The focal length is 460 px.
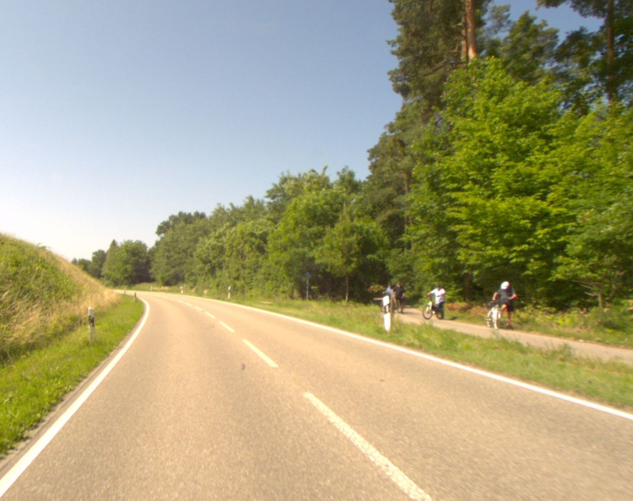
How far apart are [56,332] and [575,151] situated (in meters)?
18.8

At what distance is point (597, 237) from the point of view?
15.3 m

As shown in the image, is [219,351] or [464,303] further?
[464,303]

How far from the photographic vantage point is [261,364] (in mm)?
9041

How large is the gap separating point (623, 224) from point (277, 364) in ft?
37.3

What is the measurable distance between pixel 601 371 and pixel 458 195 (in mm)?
13545

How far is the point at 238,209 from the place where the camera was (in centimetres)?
7833

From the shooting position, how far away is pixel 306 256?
1476 inches

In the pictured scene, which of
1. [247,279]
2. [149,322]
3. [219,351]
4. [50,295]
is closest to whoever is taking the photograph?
[219,351]

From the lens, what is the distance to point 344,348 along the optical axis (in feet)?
37.6

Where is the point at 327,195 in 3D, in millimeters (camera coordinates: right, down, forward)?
(293, -4216, 38313)

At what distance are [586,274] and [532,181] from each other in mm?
4513

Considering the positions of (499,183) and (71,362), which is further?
(499,183)

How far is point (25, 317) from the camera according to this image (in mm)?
10698

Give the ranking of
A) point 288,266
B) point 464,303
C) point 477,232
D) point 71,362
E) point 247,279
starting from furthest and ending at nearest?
point 247,279 → point 288,266 → point 464,303 → point 477,232 → point 71,362

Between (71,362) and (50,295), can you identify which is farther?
(50,295)

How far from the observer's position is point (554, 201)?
19.4 m

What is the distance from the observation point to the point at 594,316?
16.8m

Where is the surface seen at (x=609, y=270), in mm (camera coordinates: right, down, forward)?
(9083, 786, 18121)

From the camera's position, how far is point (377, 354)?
1058cm

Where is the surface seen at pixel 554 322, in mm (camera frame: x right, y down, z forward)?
(8254, 2757, 19567)

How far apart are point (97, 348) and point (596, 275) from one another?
16.6m

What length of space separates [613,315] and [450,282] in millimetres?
14495
